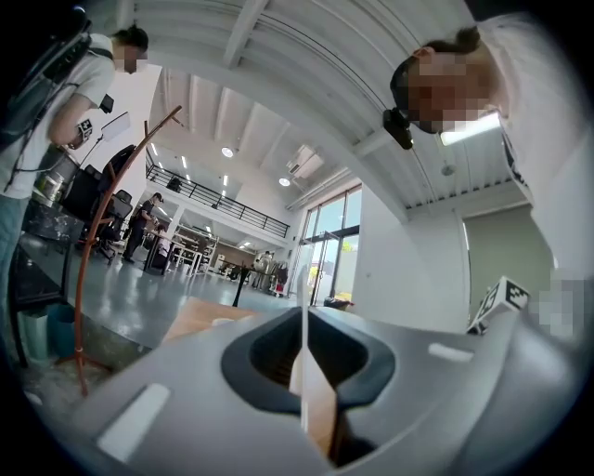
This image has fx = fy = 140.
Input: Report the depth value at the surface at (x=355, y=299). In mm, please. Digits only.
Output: 3030
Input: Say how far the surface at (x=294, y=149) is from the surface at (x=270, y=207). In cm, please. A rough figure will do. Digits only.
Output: 286
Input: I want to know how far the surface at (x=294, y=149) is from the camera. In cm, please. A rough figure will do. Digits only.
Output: 436
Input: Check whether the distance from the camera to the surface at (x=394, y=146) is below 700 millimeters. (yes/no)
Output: No.
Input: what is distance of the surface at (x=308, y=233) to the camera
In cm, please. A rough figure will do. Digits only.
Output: 604
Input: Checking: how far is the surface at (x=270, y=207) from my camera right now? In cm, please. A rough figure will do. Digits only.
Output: 638
